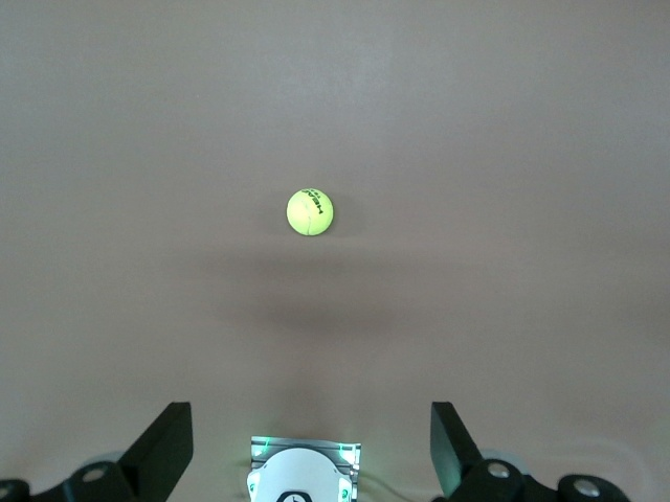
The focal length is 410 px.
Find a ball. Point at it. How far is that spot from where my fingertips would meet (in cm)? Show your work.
Where the fingertips would meet: at (312, 408), depth ≈ 16.4 cm
Ball: at (310, 206), depth ≈ 55.8 cm
Ahead = object depth - fingertip depth = 55.8 - 16.4 = 39.4 cm
Right of the fingertips ≈ -2.8 cm
Down from the fingertips ≈ -12.9 cm
Total distance = sqrt(ahead^2 + right^2 + down^2) = sqrt(39.4^2 + (-2.8)^2 + (-12.9)^2) = 41.6 cm
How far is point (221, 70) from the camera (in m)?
0.56
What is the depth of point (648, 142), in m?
0.58
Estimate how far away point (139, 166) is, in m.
0.60
